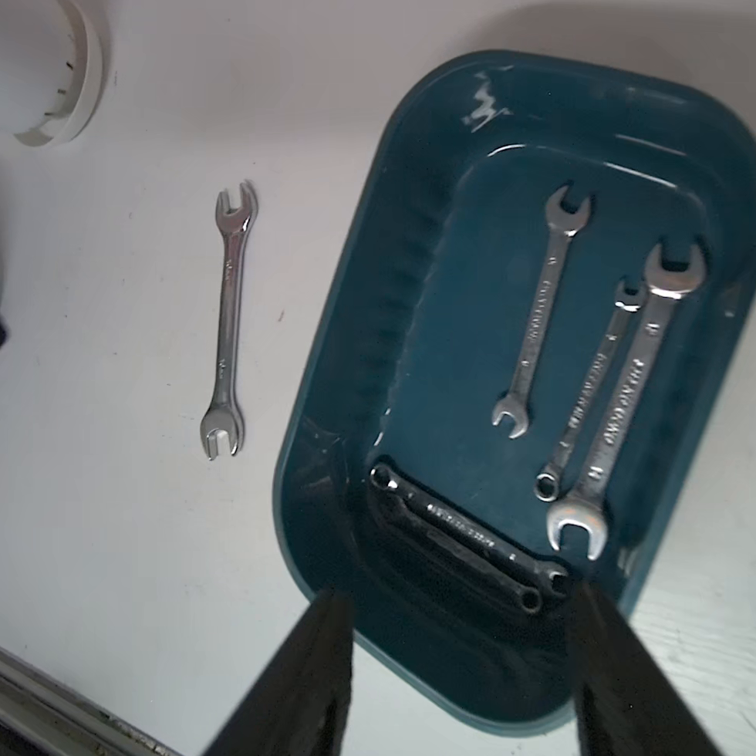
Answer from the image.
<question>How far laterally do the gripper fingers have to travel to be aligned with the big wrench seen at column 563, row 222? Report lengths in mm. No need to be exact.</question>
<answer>55 mm to the right</answer>
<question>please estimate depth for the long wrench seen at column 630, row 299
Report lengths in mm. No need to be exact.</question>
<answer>249 mm</answer>
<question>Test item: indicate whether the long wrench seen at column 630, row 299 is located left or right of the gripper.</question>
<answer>Right</answer>
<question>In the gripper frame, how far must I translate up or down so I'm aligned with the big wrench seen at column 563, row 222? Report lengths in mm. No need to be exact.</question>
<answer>12 mm up</answer>
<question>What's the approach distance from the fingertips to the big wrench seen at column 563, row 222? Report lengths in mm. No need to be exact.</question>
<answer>195 mm</answer>
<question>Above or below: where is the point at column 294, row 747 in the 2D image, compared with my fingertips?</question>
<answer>Below</answer>
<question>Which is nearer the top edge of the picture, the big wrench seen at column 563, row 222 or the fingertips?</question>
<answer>The big wrench seen at column 563, row 222</answer>
